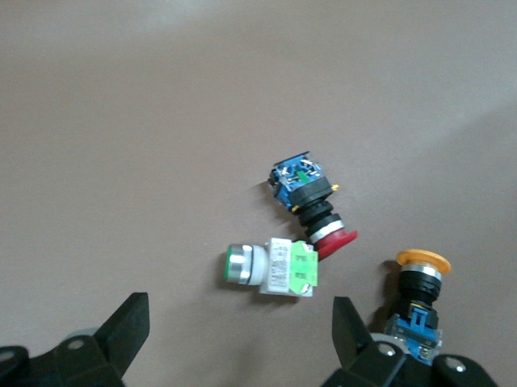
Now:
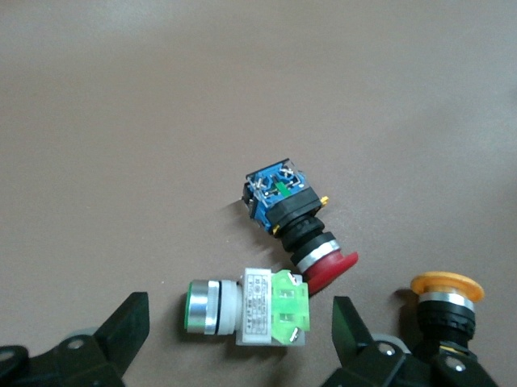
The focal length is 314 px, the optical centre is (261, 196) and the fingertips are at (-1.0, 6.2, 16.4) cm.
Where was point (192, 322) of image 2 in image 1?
[232, 274]
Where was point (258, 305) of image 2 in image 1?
[280, 265]
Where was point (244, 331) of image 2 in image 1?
[269, 283]
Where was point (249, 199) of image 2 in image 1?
[274, 182]
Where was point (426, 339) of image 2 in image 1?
[402, 297]
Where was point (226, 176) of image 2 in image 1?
[256, 160]
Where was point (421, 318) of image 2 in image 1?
[400, 283]
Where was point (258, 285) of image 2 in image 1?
[281, 250]
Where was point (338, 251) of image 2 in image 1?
[342, 229]
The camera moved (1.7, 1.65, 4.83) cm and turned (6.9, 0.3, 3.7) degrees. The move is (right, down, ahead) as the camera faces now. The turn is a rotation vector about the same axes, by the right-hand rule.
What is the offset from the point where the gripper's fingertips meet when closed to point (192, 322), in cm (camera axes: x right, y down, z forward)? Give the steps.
Same point in image 1: (232, 274)
Lens distortion: small
Without the rotation = (232, 274) rotated by (-6.9, -0.3, -3.7) degrees = (236, 317)
Parallax in x = 236 − 192 = 44 px
Pixels from centre = 236 − 261 = -25 px
Depth = (focal length × move right − pixels from centre × move ahead) / parallax = (314 × 1.7 − (-25) × 4.83) / 44 = (533.8 − (-120.75)) / 44 = 654.55 / 44 = 14.9 cm
Right of the camera = (x − centre x) × depth / focal length = (192 − 261) × 14.9 / 314 = -3.3 cm
Down from the camera = (y − centre y) × depth / focal length = (322 − 196) × 14.9 / 314 = 6.0 cm
Offset = (right, down, depth) − fingertips = (-3.3, 6.0, 14.9) − (-1.0, 6.2, 16.4) = (-2.3, -0.2, -1.5) cm
Between the fingers? maybe
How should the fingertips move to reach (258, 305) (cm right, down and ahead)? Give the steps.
Same point in image 1: (280, 265)
Lens distortion: small
Without the rotation = (280, 265) rotated by (-6.9, -0.3, -3.7) degrees = (285, 304)
Parallax in x = 285 − 258 = 27 px
Pixels from centre = 285 − 261 = 24 px
Depth = (focal length × move right − pixels from centre × move ahead) / parallax = (314 × 1.7 − 24 × 4.83) / 27 = (533.8 − 115.92) / 27 = 417.88 / 27 = 15.5 cm
Right of the camera = (x − centre x) × depth / focal length = (258 − 261) × 15.5 / 314 = -0.1 cm
Down from the camera = (y − centre y) × depth / focal length = (305 − 196) × 15.5 / 314 = 5.4 cm
Offset = (right, down, depth) − fingertips = (-0.1, 5.4, 15.5) − (-1.0, 6.2, 16.4) = (0.9, -0.8, -0.9) cm
Between the fingers? yes
